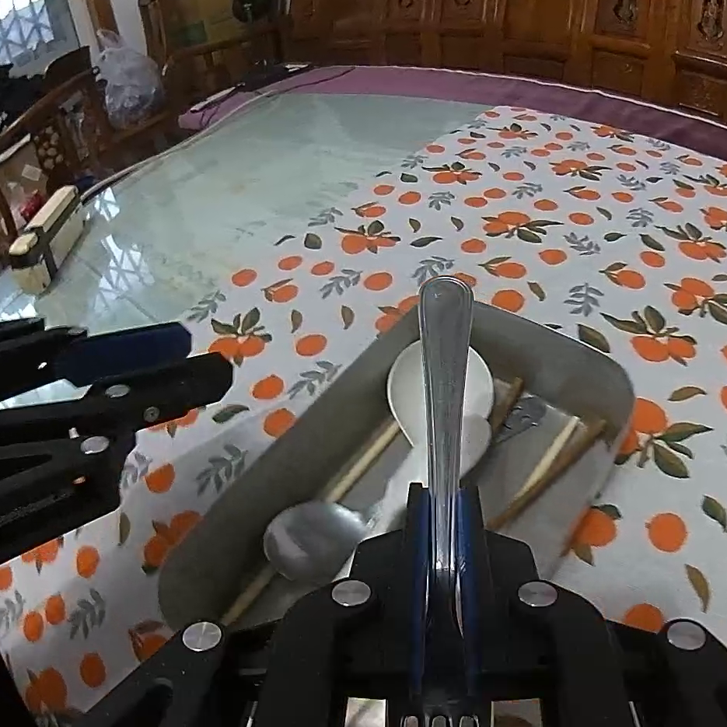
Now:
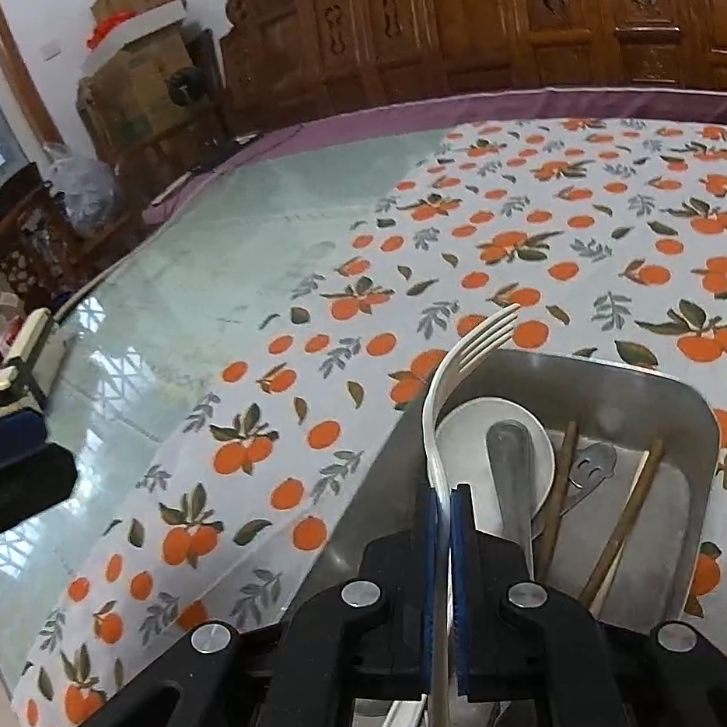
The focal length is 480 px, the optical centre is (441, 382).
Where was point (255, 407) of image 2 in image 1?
[256, 310]
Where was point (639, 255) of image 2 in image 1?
[623, 259]
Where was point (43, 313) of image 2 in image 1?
[71, 191]
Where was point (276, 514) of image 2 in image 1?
[254, 402]
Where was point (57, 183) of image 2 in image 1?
[103, 70]
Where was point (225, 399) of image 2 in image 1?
[230, 299]
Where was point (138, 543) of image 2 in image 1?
hidden
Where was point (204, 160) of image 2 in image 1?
[250, 79]
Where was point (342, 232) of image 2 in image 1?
[367, 176]
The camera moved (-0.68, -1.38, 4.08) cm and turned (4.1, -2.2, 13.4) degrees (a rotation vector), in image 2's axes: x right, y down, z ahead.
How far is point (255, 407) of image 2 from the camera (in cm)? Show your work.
In image 1: (256, 310)
Lens distortion: too large to triangulate
Depth ≈ 30.9 cm
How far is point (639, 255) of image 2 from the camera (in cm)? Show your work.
In image 1: (623, 259)
Lens distortion: too large to triangulate
Depth ≈ 30.8 cm
